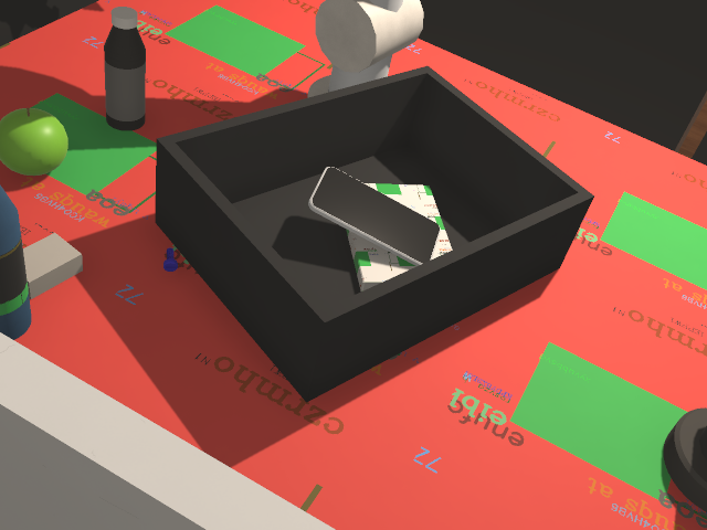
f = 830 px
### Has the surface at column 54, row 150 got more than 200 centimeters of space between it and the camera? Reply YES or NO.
NO

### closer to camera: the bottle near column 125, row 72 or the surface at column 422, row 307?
surface at column 422, row 307

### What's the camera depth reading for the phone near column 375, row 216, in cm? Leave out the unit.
98.2

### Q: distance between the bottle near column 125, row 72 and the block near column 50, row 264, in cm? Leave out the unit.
28.6

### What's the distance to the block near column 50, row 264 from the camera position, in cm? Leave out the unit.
87.1

